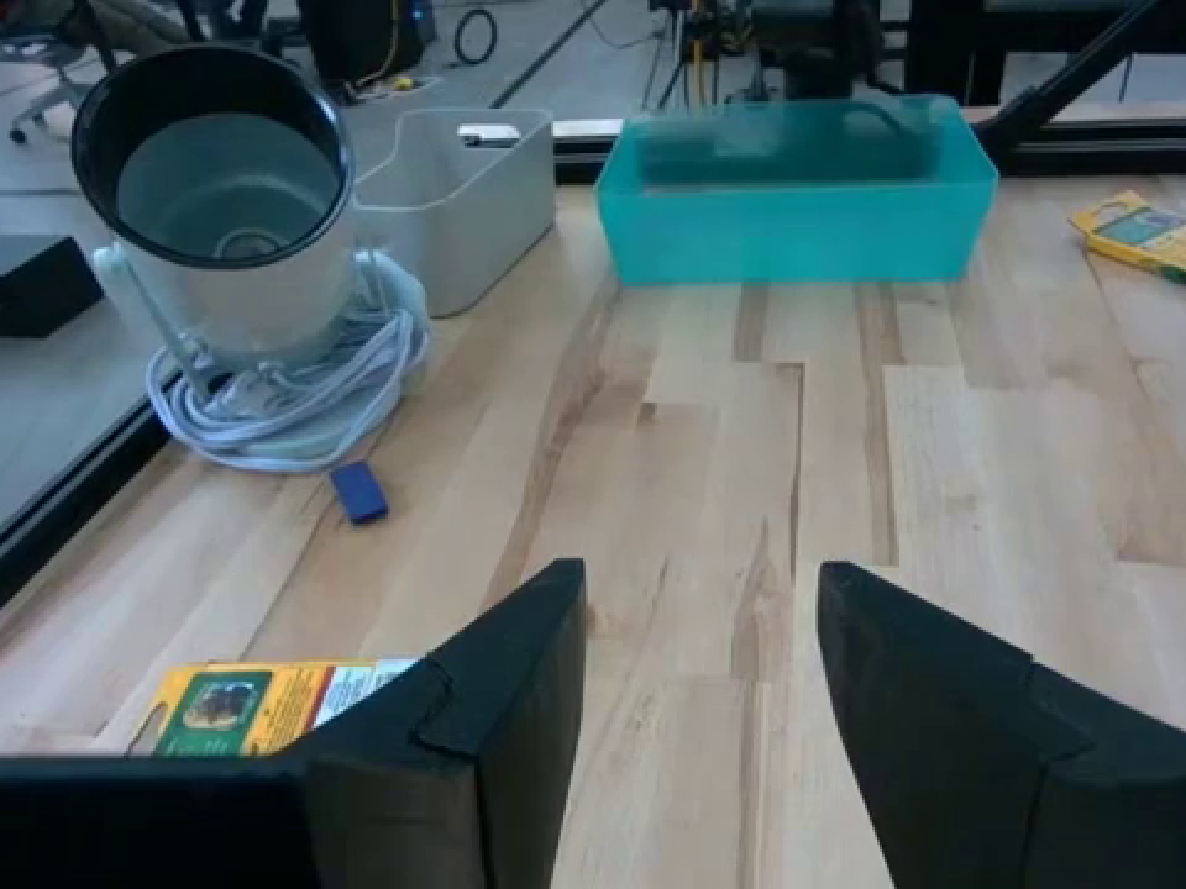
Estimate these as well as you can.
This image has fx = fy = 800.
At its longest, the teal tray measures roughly 24.7 centimetres.
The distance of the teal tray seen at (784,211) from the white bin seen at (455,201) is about 21.3 centimetres.
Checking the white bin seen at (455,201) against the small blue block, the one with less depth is the small blue block.
